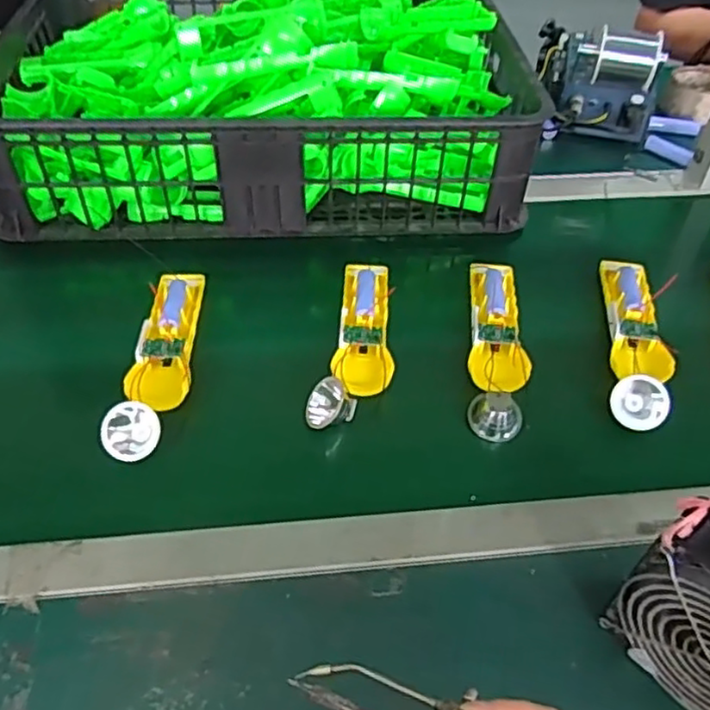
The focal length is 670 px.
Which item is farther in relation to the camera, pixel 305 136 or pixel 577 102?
pixel 577 102

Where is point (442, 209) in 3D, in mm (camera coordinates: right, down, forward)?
(97, -160, 745)

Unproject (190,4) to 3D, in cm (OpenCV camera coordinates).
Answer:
(-21.7, -46.2, 89.0)

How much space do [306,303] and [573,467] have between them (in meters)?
0.358

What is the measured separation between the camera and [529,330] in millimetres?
722

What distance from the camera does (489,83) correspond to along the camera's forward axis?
0.817 metres

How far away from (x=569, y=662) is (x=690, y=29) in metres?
1.063

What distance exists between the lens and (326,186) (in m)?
0.708

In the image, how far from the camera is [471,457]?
0.597 meters

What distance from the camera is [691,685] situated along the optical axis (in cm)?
40.7

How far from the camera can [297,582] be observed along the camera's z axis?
46.0cm

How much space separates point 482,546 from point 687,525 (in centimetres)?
14.8

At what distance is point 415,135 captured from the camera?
26.07 inches

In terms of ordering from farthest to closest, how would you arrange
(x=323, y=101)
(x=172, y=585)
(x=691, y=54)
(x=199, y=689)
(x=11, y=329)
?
(x=691, y=54)
(x=11, y=329)
(x=323, y=101)
(x=172, y=585)
(x=199, y=689)

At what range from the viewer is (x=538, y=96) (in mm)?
669

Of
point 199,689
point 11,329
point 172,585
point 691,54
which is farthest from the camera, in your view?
point 691,54

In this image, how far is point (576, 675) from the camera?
42.7 cm

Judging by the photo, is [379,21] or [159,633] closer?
[159,633]

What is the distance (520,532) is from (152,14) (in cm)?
75.4

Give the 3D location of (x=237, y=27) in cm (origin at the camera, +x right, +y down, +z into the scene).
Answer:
(-13.0, -36.2, 74.5)

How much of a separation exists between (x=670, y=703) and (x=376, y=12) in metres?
0.726

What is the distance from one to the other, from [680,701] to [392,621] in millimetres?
183

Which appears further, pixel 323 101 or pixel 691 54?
pixel 691 54
